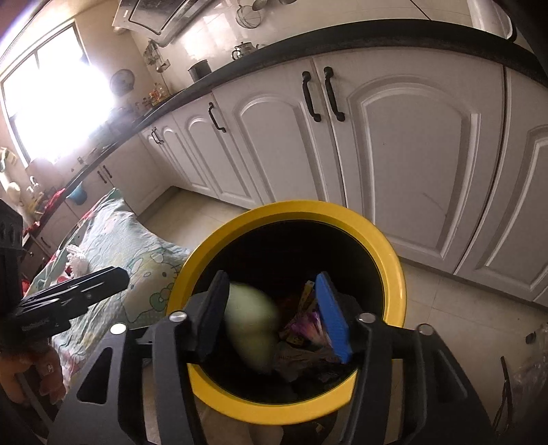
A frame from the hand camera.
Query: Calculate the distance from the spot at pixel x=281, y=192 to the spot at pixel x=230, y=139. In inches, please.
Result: They're about 11.0 inches apart.
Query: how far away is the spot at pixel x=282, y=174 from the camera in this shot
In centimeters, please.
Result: I'd estimate 69.4 centimeters.
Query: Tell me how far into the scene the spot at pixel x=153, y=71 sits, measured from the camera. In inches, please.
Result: Roughly 58.2 inches.
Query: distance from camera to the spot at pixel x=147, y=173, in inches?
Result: Somewhere near 60.1 inches.
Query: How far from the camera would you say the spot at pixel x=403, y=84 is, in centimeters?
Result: Depth: 25.9 centimeters.
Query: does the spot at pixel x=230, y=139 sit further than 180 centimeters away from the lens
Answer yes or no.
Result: no
